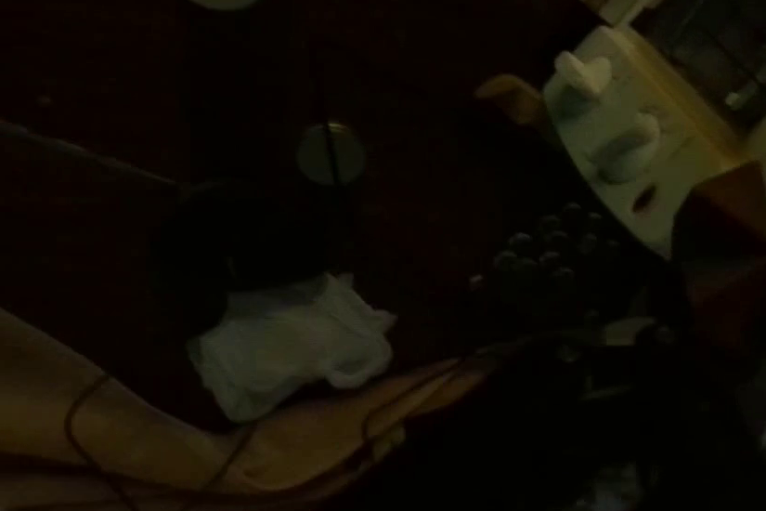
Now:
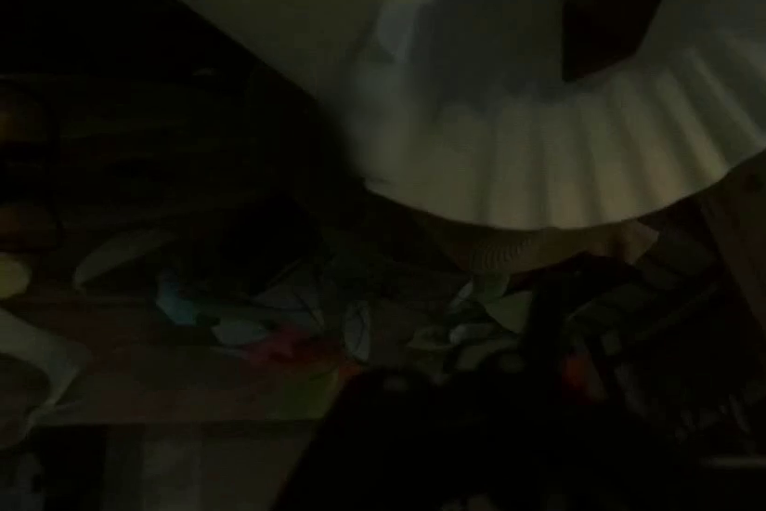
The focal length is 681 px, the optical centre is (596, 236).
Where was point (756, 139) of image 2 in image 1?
out of view
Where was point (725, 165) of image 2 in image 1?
out of view
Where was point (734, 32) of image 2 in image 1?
out of view
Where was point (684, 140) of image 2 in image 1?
out of view
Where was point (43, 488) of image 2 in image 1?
out of view
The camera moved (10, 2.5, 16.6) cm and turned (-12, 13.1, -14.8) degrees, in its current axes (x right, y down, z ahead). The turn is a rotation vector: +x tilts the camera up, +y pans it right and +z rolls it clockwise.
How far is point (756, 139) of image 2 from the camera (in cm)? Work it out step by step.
In image 1: out of view, so can't triangulate
Estimated depth ≈ 23.6 cm
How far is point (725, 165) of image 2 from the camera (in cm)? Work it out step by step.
In image 1: out of view, so can't triangulate
Estimated depth ≈ 24.6 cm
